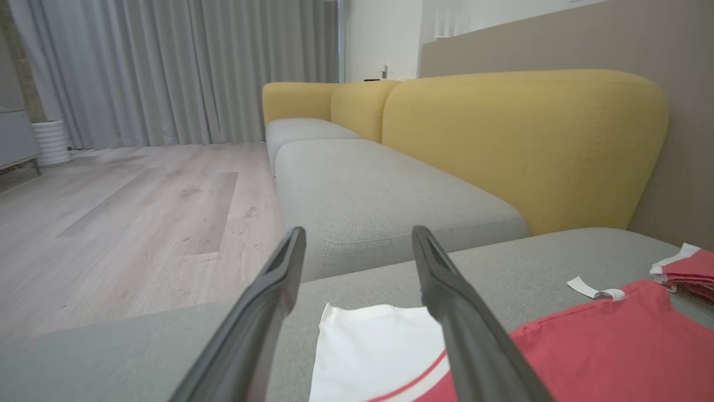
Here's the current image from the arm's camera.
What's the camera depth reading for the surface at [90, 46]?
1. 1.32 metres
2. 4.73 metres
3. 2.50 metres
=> 3. 2.50 metres
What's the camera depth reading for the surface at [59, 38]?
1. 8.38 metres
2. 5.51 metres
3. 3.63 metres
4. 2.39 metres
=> 4. 2.39 metres
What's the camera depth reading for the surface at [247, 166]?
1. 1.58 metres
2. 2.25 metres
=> 2. 2.25 metres
